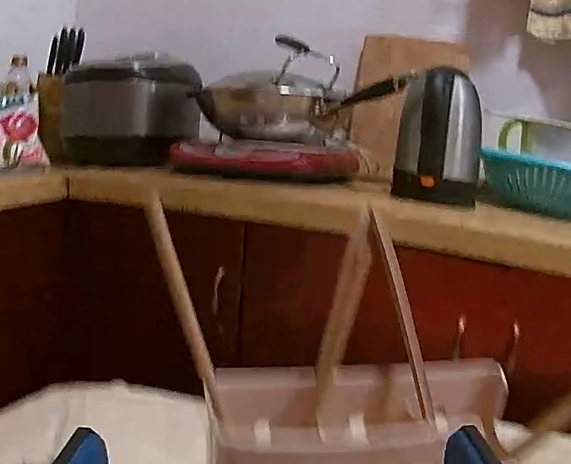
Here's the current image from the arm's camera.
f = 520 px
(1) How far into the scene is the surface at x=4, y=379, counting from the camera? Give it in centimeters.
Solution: Approximately 75.4 centimeters.
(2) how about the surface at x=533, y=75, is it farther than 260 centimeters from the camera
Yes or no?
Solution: No.
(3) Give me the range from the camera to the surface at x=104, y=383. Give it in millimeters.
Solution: Maybe 904 millimeters.
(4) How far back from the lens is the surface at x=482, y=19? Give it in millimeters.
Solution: Around 1100 millimeters.
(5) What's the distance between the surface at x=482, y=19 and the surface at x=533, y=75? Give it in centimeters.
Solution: My estimate is 17.7 centimeters.
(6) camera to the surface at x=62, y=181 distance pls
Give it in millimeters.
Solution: 849 millimeters from the camera.
